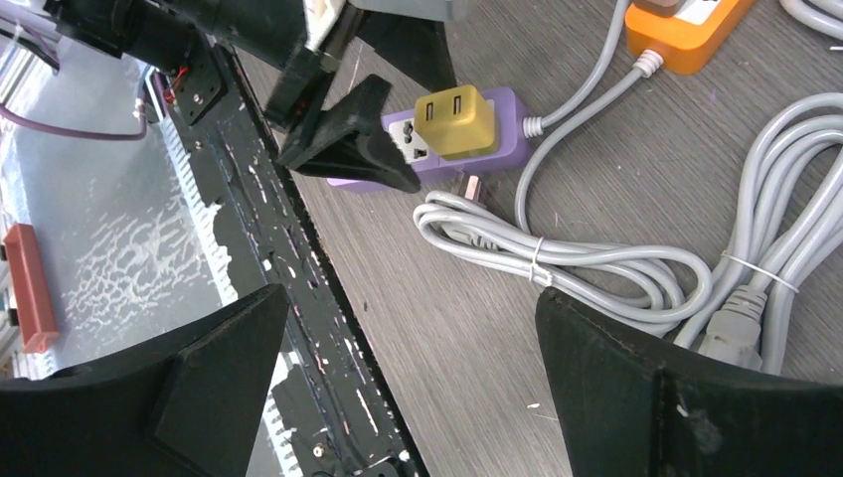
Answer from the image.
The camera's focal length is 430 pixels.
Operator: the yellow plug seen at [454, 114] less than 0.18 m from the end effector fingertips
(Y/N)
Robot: Y
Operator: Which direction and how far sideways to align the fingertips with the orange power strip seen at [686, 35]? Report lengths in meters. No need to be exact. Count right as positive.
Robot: +0.15
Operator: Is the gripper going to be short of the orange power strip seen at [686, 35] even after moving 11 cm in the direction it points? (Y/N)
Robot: Y
